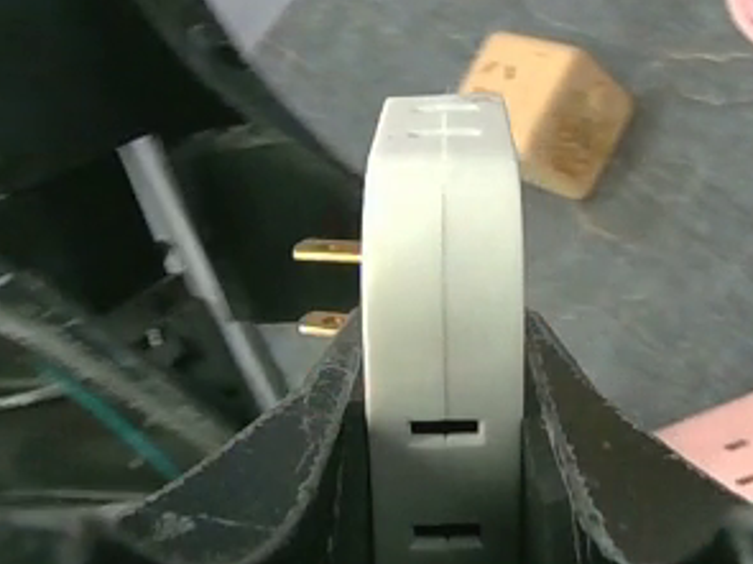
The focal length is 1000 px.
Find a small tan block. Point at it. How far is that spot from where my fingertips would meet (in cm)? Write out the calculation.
Where the fingertips would meet: at (452, 335), depth ≈ 14.9 cm
Small tan block: at (547, 116), depth ≈ 43.3 cm
Ahead = object depth - fingertip depth = 43.3 - 14.9 = 28.4 cm
Right of the fingertips ≈ 3.7 cm
Down from the fingertips ≈ -5.5 cm
Total distance = √(ahead² + right² + down²) = √(28.4² + 3.7² + (-5.5)²) = 29.2 cm
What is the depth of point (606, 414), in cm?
10.1
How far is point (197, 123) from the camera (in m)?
0.228
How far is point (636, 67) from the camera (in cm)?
48.5
